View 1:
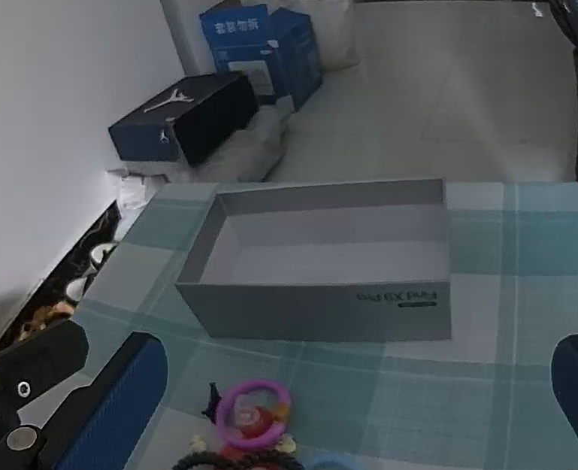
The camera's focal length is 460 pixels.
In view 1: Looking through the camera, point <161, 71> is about 132.6 cm away.
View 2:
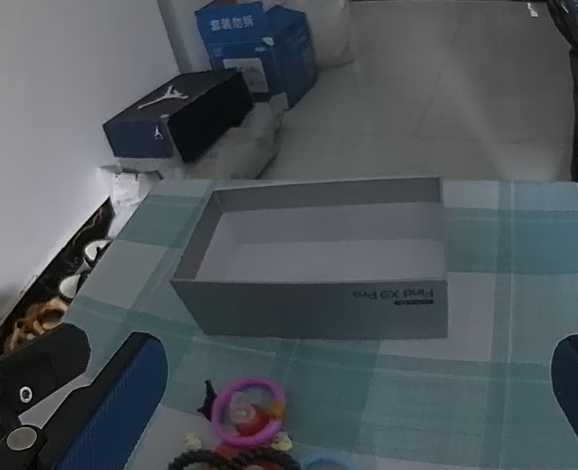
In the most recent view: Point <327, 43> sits 159.7 cm from the camera.
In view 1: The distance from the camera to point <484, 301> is 30.4 cm.
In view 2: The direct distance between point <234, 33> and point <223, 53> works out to 9.0 cm.
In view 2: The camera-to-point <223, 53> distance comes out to 145.6 cm.
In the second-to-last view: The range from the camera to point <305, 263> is 37.5 cm.
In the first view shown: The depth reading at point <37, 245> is 104.5 cm.
